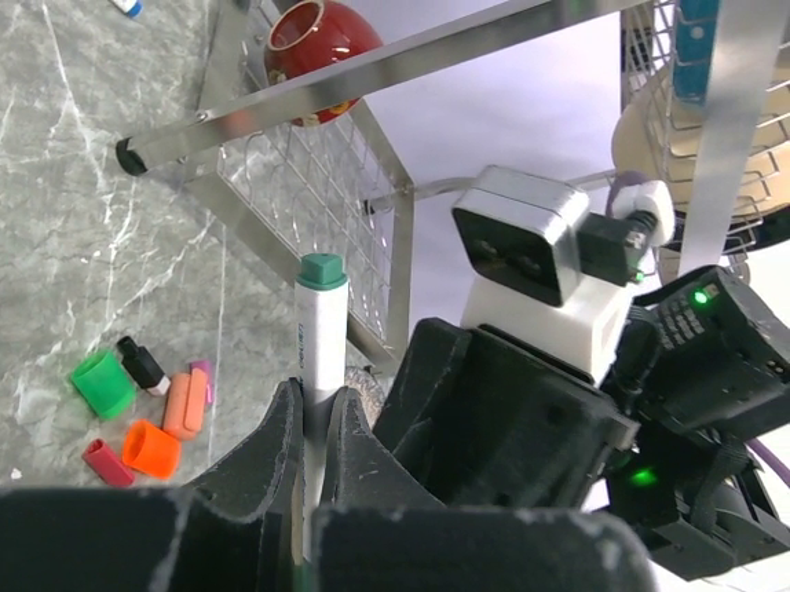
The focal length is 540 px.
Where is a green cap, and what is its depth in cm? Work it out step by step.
Position in the image: (99, 379)
Edge pixels: (85, 359), (124, 409)
Apparent size = √((124 - 85)² + (409 - 359)²) = 63 px
Physical size ≈ 3.4 cm
Distance from the camera = focal length × physical size / apparent size = 540 × 3.4 / 63 = 29.1 cm
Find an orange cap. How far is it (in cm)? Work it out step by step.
Position in the image: (152, 450)
Edge pixels: (125, 437), (178, 463)
Apparent size = √((178 - 125)² + (463 - 437)²) = 59 px
Physical size ≈ 3.4 cm
Distance from the camera = focal length × physical size / apparent size = 540 × 3.4 / 59 = 31.1 cm
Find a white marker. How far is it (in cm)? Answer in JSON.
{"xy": [319, 288], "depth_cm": 12.5}
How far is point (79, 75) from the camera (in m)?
0.323
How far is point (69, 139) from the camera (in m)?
0.309
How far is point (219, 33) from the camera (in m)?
0.459
